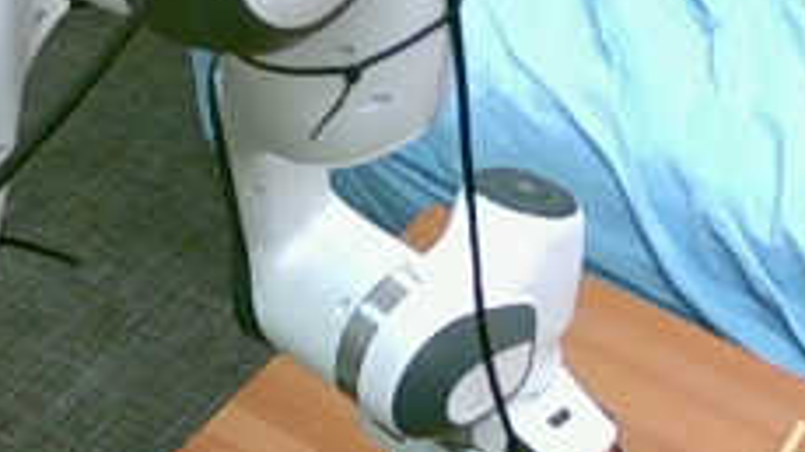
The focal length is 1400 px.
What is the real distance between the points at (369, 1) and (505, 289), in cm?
27.5
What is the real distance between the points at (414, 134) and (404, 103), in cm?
2.6
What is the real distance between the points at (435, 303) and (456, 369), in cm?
4.0
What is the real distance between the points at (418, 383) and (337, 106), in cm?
21.4
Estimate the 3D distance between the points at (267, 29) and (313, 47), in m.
0.132
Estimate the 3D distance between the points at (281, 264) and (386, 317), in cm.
7.7
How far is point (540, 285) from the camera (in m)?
0.837
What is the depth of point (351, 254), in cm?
82.2
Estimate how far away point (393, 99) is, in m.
0.616
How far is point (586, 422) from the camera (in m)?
0.905
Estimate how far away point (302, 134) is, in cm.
64.3
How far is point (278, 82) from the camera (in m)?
0.618
